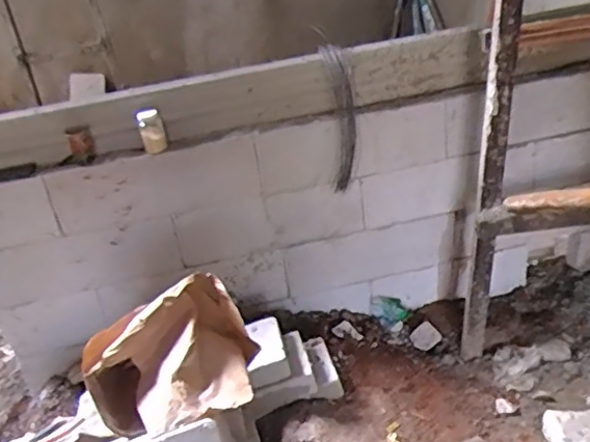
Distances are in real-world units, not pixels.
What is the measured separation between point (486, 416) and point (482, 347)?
0.846 ft

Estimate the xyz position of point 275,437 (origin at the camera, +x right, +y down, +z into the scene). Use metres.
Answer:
(-0.051, 0.579, 1.622)

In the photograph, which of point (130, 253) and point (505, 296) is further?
point (505, 296)

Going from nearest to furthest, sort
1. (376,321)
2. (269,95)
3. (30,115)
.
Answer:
(30,115) → (269,95) → (376,321)

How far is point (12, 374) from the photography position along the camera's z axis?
2.20 m

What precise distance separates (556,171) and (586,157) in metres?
0.11

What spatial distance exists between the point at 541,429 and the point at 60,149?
153.5cm

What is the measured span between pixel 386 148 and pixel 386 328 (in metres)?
0.62

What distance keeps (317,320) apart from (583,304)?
3.006ft

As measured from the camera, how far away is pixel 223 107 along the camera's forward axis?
1.72 m

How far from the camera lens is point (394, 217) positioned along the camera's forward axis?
2.06 meters

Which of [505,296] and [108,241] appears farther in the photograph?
[505,296]

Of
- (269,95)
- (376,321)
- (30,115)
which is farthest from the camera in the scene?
(376,321)

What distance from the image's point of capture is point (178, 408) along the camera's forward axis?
1.20 m

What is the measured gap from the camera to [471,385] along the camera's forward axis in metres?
1.85

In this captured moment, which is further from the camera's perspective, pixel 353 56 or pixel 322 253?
pixel 322 253

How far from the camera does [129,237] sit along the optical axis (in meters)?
1.76

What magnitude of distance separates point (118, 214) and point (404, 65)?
93.2cm

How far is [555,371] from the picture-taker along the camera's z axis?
183.8 cm

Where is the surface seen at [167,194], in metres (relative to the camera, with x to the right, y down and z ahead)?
(-0.357, -0.074, 1.705)

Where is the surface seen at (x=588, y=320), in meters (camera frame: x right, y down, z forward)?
(0.977, 0.330, 2.000)

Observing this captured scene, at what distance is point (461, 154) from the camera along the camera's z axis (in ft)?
6.14

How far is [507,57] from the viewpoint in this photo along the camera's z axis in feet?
5.08
